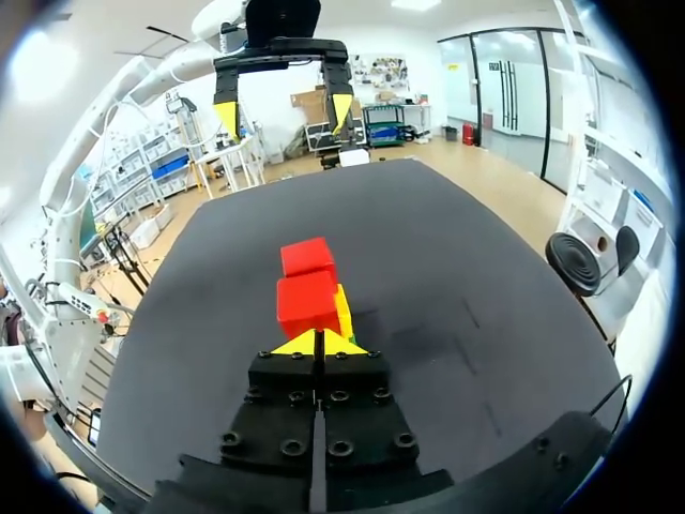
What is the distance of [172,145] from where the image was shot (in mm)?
3265

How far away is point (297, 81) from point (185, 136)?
2.263 meters

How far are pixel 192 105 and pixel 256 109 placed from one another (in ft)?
4.274

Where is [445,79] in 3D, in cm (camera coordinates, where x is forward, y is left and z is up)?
(326.4, -248.1, 357.1)

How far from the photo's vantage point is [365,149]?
326.6 centimetres

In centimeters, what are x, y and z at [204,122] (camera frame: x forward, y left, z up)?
(337.9, 235.5, 243.6)

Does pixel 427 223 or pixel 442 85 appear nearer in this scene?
pixel 427 223

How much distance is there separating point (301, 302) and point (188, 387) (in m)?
0.199

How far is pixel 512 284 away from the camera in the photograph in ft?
0.704

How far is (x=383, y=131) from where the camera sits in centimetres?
355.8

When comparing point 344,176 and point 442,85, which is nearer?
point 344,176

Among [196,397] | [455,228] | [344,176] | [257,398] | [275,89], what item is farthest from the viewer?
[275,89]

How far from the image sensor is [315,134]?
3.396 metres

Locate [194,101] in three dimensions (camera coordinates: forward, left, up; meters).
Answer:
(3.080, 2.559, 2.845)

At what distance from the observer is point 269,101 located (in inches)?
131.31

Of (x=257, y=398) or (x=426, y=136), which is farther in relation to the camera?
(x=426, y=136)

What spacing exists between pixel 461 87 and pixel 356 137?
3021mm

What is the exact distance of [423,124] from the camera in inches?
148.80

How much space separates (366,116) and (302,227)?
3.897 metres

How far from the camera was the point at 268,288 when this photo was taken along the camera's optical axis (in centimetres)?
29.2

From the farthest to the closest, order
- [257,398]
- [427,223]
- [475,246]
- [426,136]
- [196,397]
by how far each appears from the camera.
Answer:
1. [426,136]
2. [427,223]
3. [475,246]
4. [196,397]
5. [257,398]

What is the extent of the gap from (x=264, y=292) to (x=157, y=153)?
16.019ft

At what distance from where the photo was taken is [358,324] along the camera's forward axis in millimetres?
227
